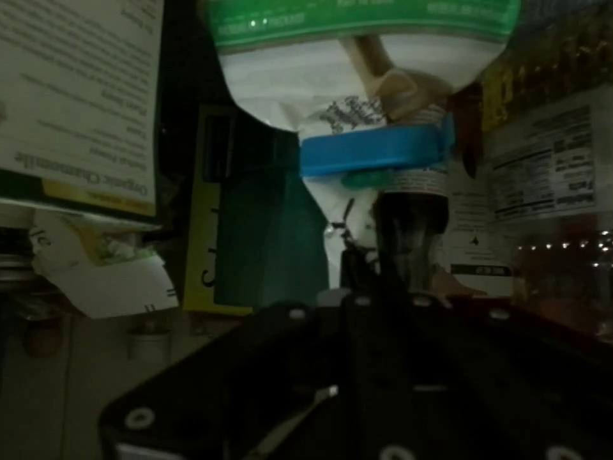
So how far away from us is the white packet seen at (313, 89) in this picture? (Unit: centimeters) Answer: 16.8
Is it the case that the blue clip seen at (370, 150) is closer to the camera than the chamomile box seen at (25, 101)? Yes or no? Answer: No.
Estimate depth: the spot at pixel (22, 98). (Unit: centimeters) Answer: 12.6
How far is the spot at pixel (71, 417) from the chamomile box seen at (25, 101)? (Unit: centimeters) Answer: 33.0
